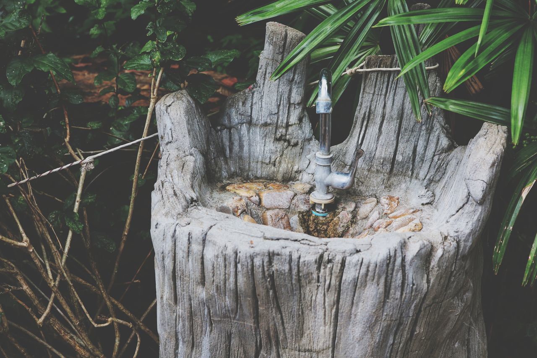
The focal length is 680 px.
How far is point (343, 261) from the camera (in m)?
1.17
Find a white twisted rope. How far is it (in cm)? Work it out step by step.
Position in the image: (84, 162)
Edges: (7, 186), (157, 134)
Size in pixels = √((157 - 7)² + (186 - 134)²) = 159 px
Physical size ≈ 35.9 cm
Distance = focal length × physical size / size in pixels = 680 × 35.9 / 159 = 153.5 cm
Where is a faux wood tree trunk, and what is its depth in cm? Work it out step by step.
Position in the image: (307, 270)
Edges: (151, 216), (476, 237)
Size in pixels = √((476 - 151)² + (237 - 216)²) = 326 px
Physical size ≈ 61.1 cm
Distance = focal length × physical size / size in pixels = 680 × 61.1 / 326 = 127.4 cm
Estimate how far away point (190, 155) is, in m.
1.42
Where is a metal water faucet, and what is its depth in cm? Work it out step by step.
Position in the image: (325, 153)
Edges: (325, 68), (327, 213)
Size in pixels = √((327 - 325)² + (213 - 68)²) = 145 px
Physical size ≈ 30.5 cm
Distance = focal length × physical size / size in pixels = 680 × 30.5 / 145 = 143.0 cm
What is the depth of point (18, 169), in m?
1.65
